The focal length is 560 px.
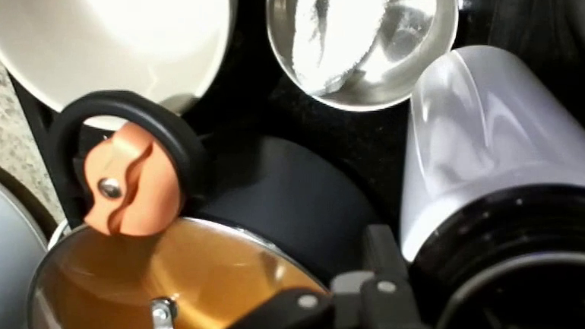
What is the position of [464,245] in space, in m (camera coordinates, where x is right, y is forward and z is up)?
(0.042, 0.135, -0.020)

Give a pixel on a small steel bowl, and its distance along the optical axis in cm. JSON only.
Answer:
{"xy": [414, 25], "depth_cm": 33.1}

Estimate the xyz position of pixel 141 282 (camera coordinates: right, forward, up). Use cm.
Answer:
(-12.4, 45.4, -9.7)

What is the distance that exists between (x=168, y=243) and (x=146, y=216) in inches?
7.57

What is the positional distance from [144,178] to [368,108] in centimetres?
14.0

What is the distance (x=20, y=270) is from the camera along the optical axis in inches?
20.39

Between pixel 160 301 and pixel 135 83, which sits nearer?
pixel 160 301

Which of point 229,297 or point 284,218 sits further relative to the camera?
point 229,297

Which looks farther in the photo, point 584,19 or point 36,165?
point 36,165

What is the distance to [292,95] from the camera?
0.398m

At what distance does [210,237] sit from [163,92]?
0.432ft

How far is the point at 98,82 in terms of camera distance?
0.363m

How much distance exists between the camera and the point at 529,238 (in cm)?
12.5

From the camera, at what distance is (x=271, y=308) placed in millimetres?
116

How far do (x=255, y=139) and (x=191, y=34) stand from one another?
8.1cm

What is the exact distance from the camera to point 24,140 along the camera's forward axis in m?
0.530

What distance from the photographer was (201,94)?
312 mm

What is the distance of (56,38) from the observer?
0.362 metres
